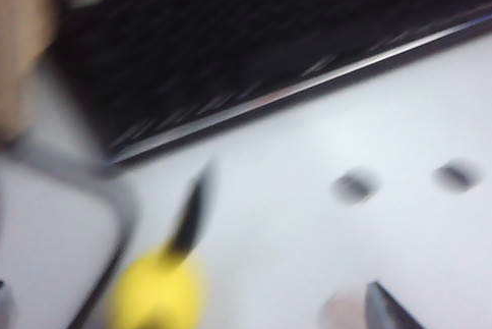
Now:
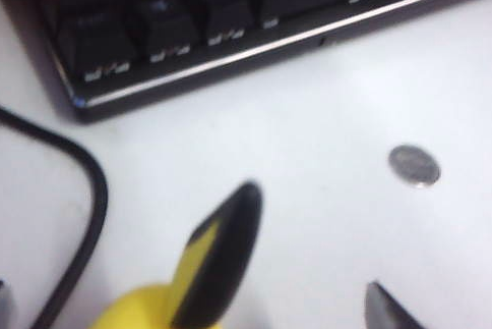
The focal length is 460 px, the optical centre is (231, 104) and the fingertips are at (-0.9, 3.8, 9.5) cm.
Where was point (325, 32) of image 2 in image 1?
[286, 97]
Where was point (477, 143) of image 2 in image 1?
[406, 167]
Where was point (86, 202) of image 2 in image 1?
[116, 229]
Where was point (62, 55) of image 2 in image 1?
[98, 128]
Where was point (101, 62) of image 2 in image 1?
[125, 131]
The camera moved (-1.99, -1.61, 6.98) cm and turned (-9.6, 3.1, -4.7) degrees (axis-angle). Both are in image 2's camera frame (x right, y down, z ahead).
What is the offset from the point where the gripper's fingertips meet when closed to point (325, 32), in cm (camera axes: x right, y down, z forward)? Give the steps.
Match in image 1: (286, 97)
Lens distortion: small
Corrected for the turn = (286, 97) rotated by (9.6, -3.1, 4.7) degrees = (265, 23)
Disparity in x = 265 − 325 = -60 px
Pixels from centre = 265 − 231 = 34 px
Depth = (focal length × move right − pixels from centre × move ahead) / disparity = (460 × (-1.99) − 34 × 6.98) / (-60) = (-915.4 − 237.32) / (-60) = -1152.72 / (-60) = 19.2 cm
Right of the camera = (x − centre x) × depth / focal length = (325 − 231) × 19.2 / 460 = 3.9 cm
Down from the camera = (y − centre y) × depth / focal length = (32 − 104) × 19.2 / 460 = -3.0 cm
Offset = (right, down, depth) − fingertips = (3.9, -3.0, 19.2) − (-0.9, 3.8, 9.5) = (4.8, -6.8, 9.7) cm
Between the fingers? no
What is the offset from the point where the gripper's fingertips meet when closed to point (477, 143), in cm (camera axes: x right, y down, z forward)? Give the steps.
Match in image 1: (406, 167)
Lens distortion: small
Corrected for the turn = (406, 167) rotated by (9.6, -3.1, 4.7) degrees = (374, 102)
Disparity in x = 374 − 477 = -103 px
Pixels from centre = 374 − 231 = 143 px
Depth = (focal length × move right − pixels from centre × move ahead) / disparity = (460 × (-1.99) − 143 × 6.98) / (-103) = (-915.4 − 998.14) / (-103) = -1913.54 / (-103) = 18.6 cm
Right of the camera = (x − centre x) × depth / focal length = (477 − 231) × 18.6 / 460 = 9.9 cm
Down from the camera = (y − centre y) × depth / focal length = (143 − 104) × 18.6 / 460 = 1.6 cm
Offset = (right, down, depth) − fingertips = (9.9, 1.6, 18.6) − (-0.9, 3.8, 9.5) = (10.8, -2.2, 9.1) cm
Between the fingers? no
